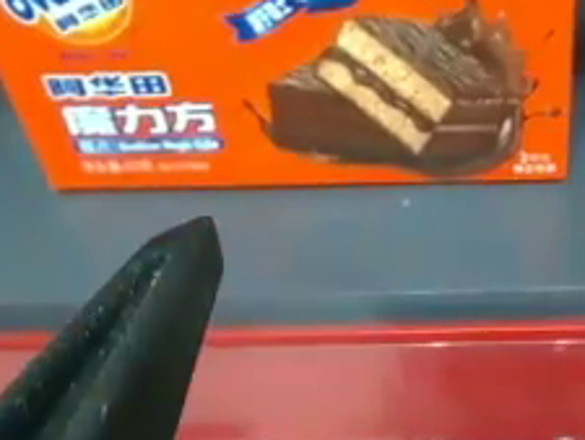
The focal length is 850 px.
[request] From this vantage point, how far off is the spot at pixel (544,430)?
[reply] About 23.6 cm
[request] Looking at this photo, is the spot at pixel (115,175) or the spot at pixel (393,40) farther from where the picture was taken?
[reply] The spot at pixel (115,175)
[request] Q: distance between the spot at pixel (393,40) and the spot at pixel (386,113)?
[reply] About 2.5 cm
